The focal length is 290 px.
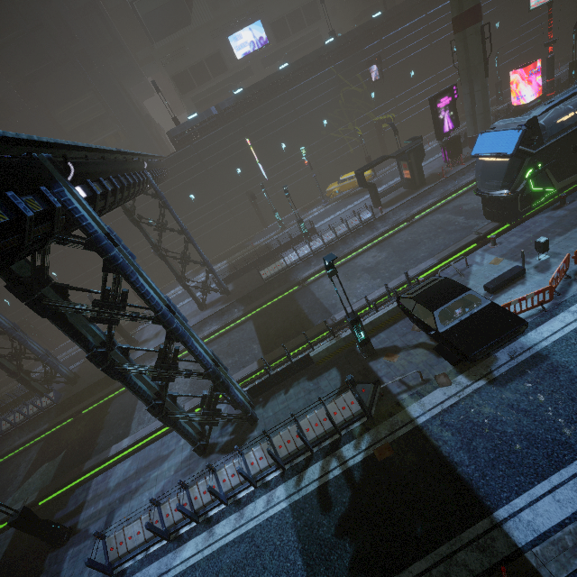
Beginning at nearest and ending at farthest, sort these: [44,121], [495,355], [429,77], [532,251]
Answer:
[495,355], [532,251], [429,77], [44,121]

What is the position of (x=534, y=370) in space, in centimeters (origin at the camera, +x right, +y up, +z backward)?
(807, -271, -948)

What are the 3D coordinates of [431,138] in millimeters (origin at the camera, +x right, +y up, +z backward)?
(17630, 18520, -35594)

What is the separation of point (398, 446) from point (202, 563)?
24.2ft

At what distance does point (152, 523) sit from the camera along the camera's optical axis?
10109 mm

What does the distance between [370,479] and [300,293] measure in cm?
1434

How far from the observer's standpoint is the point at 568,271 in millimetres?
11891

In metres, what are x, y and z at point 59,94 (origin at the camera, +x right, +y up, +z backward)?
(-29.85, 25.27, -37.53)

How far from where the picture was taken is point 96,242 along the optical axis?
828cm

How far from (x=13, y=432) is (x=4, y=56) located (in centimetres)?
4090

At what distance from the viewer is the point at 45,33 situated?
3328 cm

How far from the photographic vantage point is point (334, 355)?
1370cm

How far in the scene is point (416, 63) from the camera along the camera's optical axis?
34.2 meters

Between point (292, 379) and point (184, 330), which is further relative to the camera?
point (292, 379)

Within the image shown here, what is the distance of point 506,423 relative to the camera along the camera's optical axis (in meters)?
8.67

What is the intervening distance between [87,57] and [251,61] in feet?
70.7

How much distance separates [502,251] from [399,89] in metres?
30.2

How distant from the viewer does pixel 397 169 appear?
3184 centimetres

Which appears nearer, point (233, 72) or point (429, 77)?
point (429, 77)

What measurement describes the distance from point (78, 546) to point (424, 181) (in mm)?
31376

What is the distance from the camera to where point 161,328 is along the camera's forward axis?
2586 centimetres

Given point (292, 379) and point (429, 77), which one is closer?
point (292, 379)

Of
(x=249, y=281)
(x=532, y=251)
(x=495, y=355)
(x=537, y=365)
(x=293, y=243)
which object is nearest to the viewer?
(x=537, y=365)
